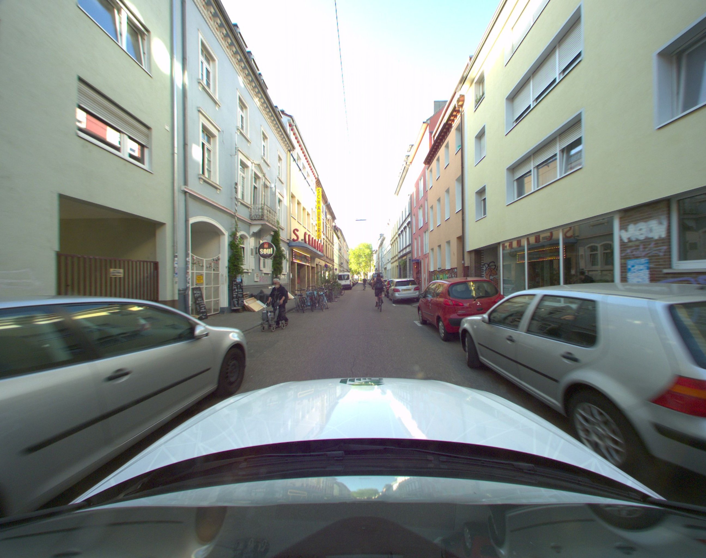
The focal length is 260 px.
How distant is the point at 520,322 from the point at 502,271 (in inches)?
340

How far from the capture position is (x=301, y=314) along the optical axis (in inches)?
473

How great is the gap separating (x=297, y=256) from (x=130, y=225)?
15652 mm

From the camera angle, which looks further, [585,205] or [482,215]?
[482,215]

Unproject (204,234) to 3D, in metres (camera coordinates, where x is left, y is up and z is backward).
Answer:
(6.91, 1.89, -11.87)

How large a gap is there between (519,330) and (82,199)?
863 centimetres

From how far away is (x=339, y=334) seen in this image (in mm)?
7194

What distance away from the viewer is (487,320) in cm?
399

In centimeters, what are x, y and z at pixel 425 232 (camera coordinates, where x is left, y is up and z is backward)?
(-634, 417, -2492)

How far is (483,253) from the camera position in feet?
44.9

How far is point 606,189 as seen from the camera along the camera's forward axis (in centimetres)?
612

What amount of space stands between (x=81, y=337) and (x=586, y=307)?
4166 millimetres

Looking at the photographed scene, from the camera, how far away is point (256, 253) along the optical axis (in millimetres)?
15091

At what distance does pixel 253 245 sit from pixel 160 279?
674cm

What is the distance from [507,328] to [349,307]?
1104cm

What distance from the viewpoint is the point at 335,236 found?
195 feet

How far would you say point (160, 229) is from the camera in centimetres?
818

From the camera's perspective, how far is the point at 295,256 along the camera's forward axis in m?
23.4

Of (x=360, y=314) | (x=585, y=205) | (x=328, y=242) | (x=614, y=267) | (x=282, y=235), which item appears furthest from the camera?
(x=328, y=242)

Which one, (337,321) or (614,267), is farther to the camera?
(337,321)

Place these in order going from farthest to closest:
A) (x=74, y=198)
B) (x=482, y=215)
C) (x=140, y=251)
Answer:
(x=482, y=215)
(x=140, y=251)
(x=74, y=198)

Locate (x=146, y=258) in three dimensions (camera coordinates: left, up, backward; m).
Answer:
(6.78, 0.60, -8.46)

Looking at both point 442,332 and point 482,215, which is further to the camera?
point 482,215
